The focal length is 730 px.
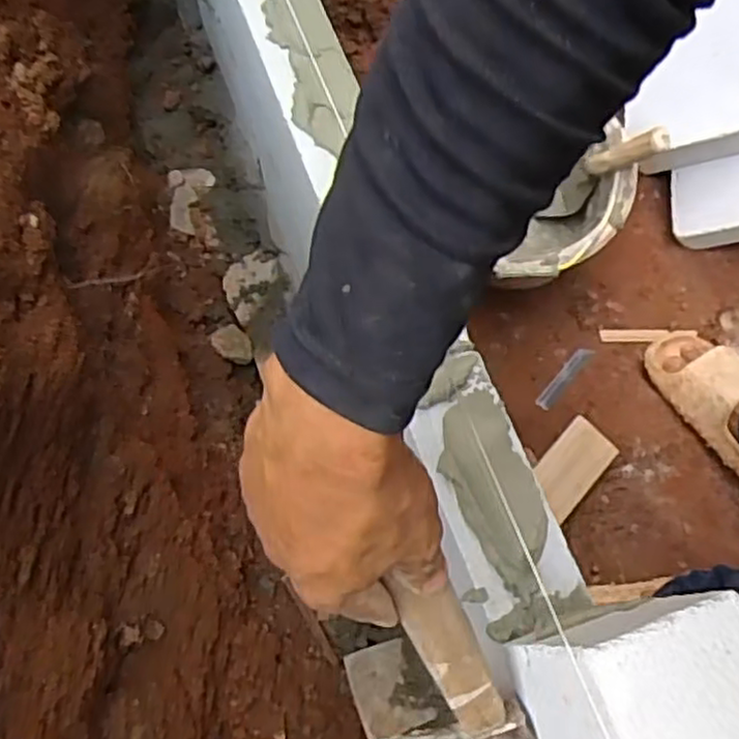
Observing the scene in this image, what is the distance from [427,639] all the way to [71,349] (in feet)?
1.105

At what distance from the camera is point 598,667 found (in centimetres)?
30.3

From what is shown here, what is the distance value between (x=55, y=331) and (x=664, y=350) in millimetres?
872

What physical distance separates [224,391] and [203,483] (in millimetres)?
242

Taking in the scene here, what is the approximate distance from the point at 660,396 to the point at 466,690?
0.770 meters

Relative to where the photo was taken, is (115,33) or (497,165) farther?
(115,33)

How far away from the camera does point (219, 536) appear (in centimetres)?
80.9

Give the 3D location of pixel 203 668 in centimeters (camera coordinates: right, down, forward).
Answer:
(-16.3, 29.4, 72.0)

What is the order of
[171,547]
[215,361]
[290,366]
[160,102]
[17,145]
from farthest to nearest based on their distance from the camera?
[160,102] > [215,361] > [171,547] > [17,145] > [290,366]

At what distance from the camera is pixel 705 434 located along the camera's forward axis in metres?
1.074

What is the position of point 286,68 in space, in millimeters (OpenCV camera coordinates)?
(-77, -277, 673)

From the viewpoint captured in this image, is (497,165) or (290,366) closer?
(497,165)

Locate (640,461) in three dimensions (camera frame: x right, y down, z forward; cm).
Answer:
(39.3, 13.3, 106.4)

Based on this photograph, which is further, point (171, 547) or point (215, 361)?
point (215, 361)

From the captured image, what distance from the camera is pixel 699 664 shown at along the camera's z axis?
0.304 metres

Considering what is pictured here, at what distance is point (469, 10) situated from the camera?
209 mm

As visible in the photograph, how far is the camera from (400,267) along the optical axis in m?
0.244

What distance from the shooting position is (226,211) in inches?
44.39

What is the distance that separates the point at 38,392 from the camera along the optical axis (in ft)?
1.684

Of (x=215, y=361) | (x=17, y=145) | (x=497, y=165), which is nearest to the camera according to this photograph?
(x=497, y=165)

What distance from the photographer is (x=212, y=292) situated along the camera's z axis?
109.7 cm

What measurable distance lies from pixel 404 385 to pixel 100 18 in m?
1.001

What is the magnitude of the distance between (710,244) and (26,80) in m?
0.980
